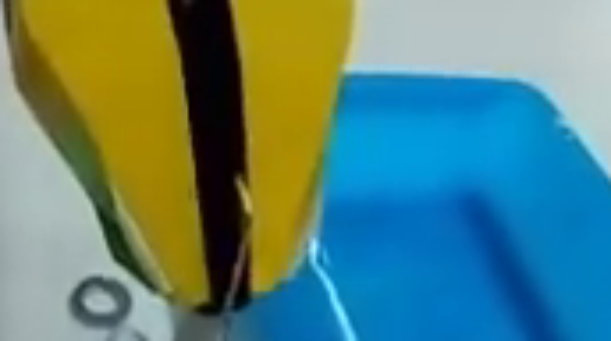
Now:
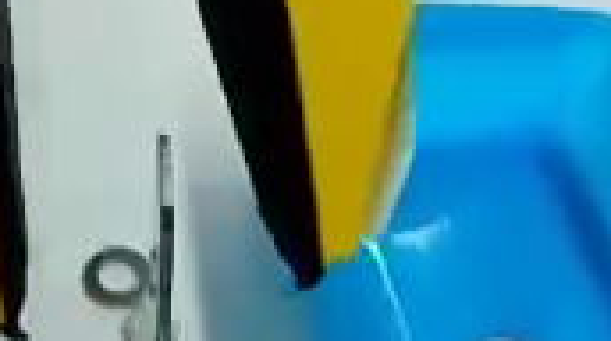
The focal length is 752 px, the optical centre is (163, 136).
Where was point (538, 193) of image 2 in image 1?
[461, 237]
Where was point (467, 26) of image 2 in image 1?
[398, 93]
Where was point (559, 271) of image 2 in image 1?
[480, 303]
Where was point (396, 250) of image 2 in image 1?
[342, 281]
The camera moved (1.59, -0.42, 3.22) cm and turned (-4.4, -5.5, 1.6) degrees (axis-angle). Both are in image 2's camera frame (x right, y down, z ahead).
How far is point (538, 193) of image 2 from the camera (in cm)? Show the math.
In image 1: (461, 237)
Lens distortion: too large to triangulate
Depth by eye ≈ 22.2 cm
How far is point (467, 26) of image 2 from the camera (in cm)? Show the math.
In image 1: (398, 93)
Lens distortion: too large to triangulate
Depth by eye ≈ 20.9 cm
